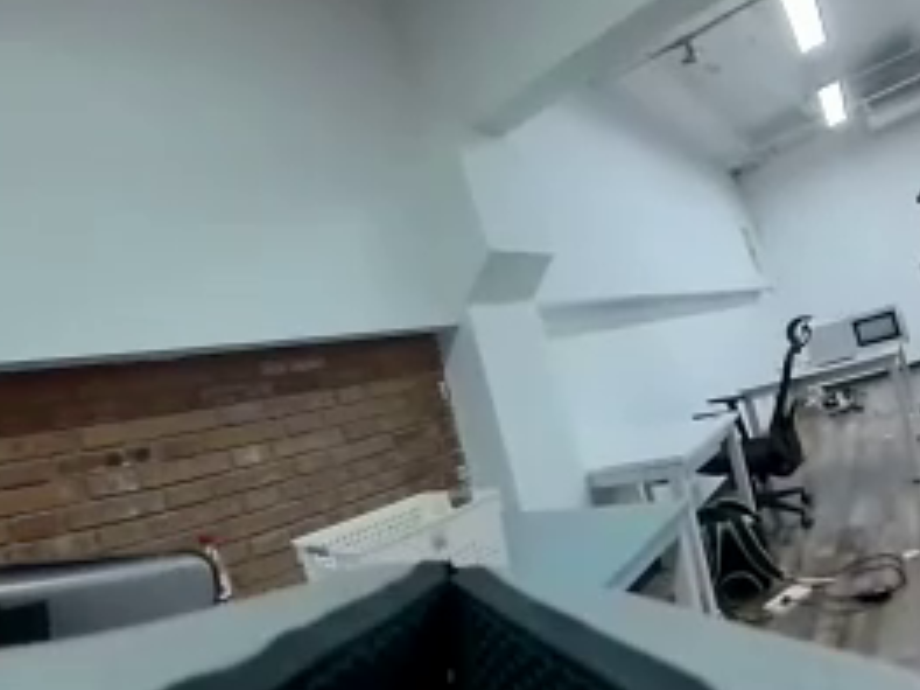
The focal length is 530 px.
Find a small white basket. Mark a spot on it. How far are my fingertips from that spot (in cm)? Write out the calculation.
Where the fingertips would meet: pixel (410, 554), depth ~ 10.7 cm
Small white basket: pixel (425, 527), depth ~ 86.8 cm
Forward = object depth - fingertip depth = 86.8 - 10.7 = 76.1 cm
Right of the fingertips ~ -2.4 cm
Down from the fingertips ~ 32.7 cm
Total distance = sqrt(forward**2 + right**2 + down**2) = sqrt(76.1**2 + (-2.4)**2 + 32.7**2) = 82.9 cm
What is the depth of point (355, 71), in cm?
188.6
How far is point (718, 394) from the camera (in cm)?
376.9
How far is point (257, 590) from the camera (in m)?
1.21
